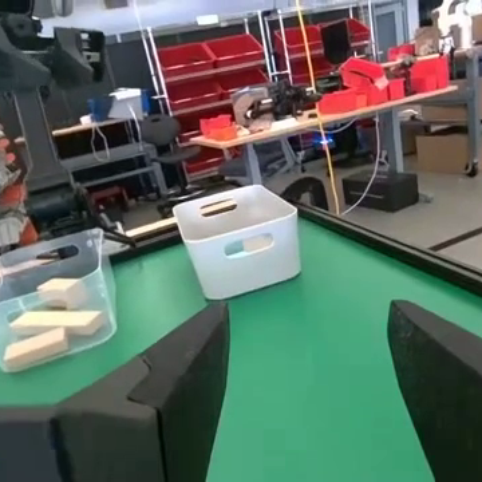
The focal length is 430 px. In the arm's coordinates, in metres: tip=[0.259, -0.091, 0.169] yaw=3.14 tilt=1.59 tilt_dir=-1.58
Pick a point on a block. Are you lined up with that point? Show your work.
Block: at (27, 352)
Going straight down, the gripper lands: below the image
Gap right in the image ≈ -0.285 m
Gap up in the image ≈ 0.276 m
Image right, in the arm's axes = (cos(yaw), sin(yaw)) = (cos(3.14), sin(3.14)) = (-1.000, 0.002)
Image up, in the arm's axes = (-sin(yaw), cos(yaw)) = (-0.002, -1.000)
Move = gap right × image right + gap up × image up = -0.285 × (-1.000, 0.002) + 0.276 × (-0.002, -1.000) = (0.284, -0.277) m
Goal = tip + move = (0.259, -0.091) + (0.284, -0.277) = (0.543, -0.368) m
Distance to move = √(0.284² + (-0.277)²) = 0.397 m
Lined up (within 0.02 m)? 0.397 ≥ 0.02, so no
